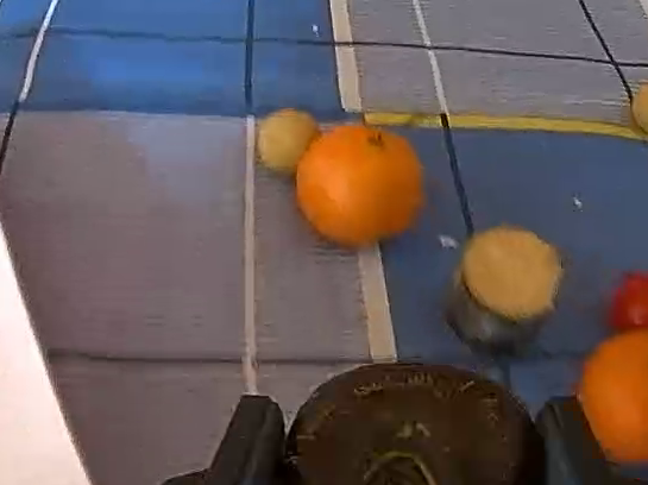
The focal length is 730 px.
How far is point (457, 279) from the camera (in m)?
0.222
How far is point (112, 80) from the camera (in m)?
0.278
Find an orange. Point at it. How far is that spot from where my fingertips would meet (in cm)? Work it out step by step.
Where the fingertips would meet: pixel (405, 414), depth ≈ 13.1 cm
Orange: pixel (362, 180), depth ≈ 22.8 cm
Forward = object depth - fingertip depth = 22.8 - 13.1 = 9.7 cm
Right of the fingertips ≈ -1.4 cm
Down from the fingertips ≈ -4.8 cm
Distance = sqrt(forward^2 + right^2 + down^2) = sqrt(9.7^2 + (-1.4)^2 + (-4.8)^2) = 10.9 cm
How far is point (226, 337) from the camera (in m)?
0.215
